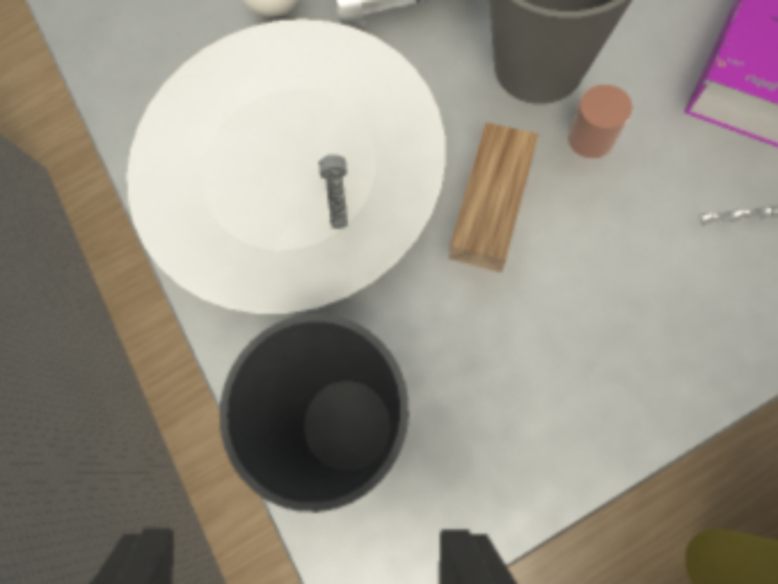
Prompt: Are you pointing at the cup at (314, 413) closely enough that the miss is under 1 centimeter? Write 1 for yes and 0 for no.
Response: 0

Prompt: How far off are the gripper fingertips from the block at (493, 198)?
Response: Distance is 22.6 centimeters.

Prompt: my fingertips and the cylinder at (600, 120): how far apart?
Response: About 26.4 centimeters straight-line.

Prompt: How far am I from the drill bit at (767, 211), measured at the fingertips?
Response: Around 30.3 centimeters to the drill bit at (767, 211).

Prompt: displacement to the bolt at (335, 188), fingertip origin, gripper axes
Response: Should be 1.3 centimeters to the right, 9.0 centimeters up and 21.0 centimeters forward.

